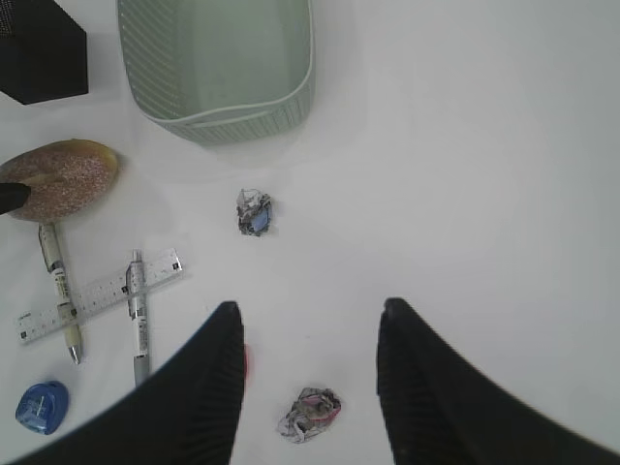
<question>Looking at the picture, what's the actual width of the crumpled paper ball (centimeters)?</question>
<answer>3.3</answer>
<question>What would a ruler say the crumpled paper ball is, lengthwise (centimeters)?</question>
<answer>5.1</answer>
